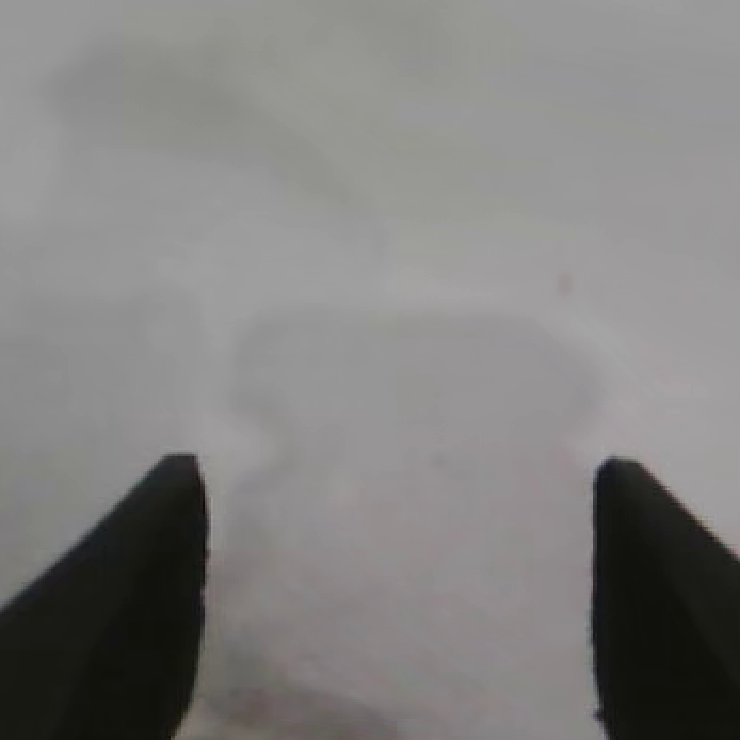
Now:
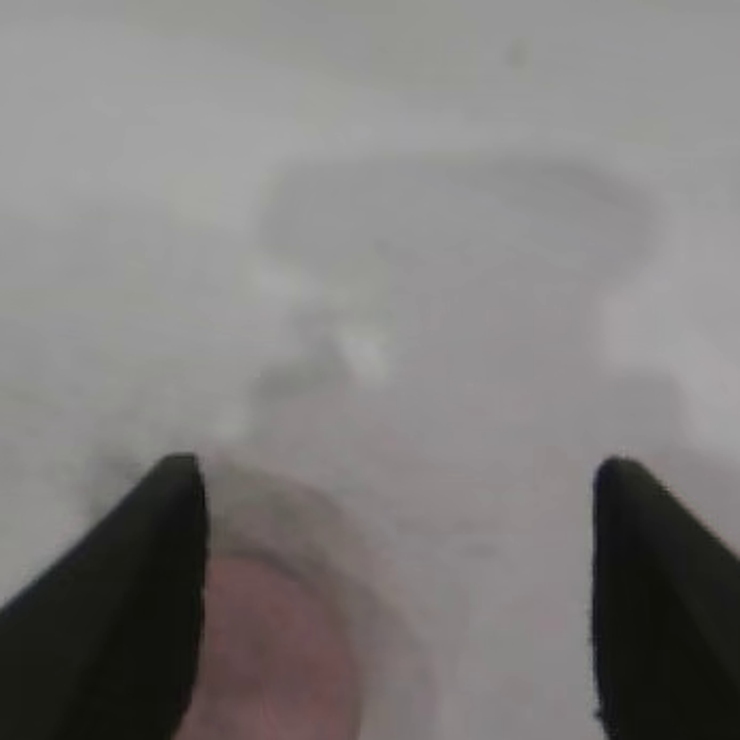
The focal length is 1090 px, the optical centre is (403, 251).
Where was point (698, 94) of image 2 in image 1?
[729, 313]
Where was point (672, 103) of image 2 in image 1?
[706, 321]
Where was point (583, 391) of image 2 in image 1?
hidden
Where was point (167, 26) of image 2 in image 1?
[229, 241]
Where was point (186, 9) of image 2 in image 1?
[248, 225]
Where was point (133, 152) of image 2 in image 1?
[193, 360]
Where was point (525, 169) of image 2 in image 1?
[570, 381]
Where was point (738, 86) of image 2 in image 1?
out of view
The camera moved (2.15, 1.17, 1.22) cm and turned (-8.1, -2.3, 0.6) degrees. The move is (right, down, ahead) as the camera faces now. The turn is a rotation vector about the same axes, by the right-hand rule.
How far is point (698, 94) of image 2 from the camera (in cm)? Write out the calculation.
In image 1: (729, 313)
Lens distortion: small
With the camera's turn undone = (729, 313) rotated by (8.1, 2.3, -0.6) degrees = (778, 155)
Parallax in x = 778 - 698 = 80 px
Pixels from centre = 778 - 403 = 375 px
Depth = (focal length * move right - pixels from centre * move ahead) / parallax = (1090 * 2.15 - 375 * 1.22) / 80 = (2343.5 - 457.5) / 80 = 1886 / 80 = 23.6 cm
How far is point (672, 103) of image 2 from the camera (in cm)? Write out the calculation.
In image 1: (706, 321)
Lens distortion: small
With the camera's turn undone = (706, 321) rotated by (8.1, 2.3, -0.6) degrees = (754, 163)
Parallax in x = 754 - 672 = 82 px
Pixels from centre = 754 - 403 = 351 px
Depth = (focal length * move right - pixels from centre * move ahead) / parallax = (1090 * 2.15 - 351 * 1.22) / 82 = (2343.5 - 428.22) / 82 = 1915.28 / 82 = 23.4 cm
